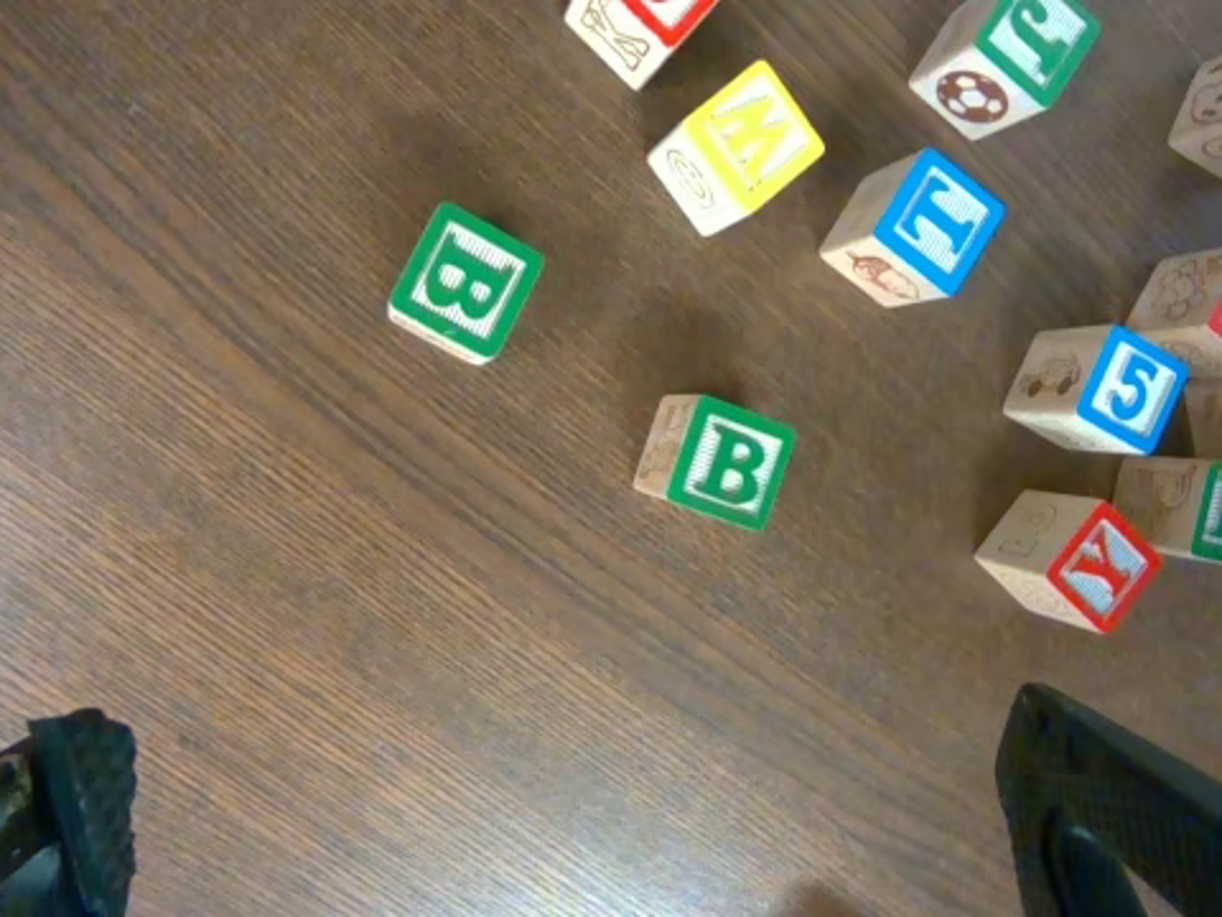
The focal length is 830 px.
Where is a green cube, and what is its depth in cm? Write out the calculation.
Position in the image: (474, 268)
Endpoints: (436, 342), (496, 229)
Size in the image = sqrt((496 - 436)^2 + (342 - 229)^2) = 128 px
Physical size: about 3.2 cm
Depth = focal length * physical size / size in the image = 830 * 3.2 / 128 = 20.8 cm
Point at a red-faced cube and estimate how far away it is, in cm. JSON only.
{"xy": [1062, 556], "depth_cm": 24.1}
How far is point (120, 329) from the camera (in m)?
0.222
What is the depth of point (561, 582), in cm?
24.7
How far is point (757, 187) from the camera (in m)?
0.218
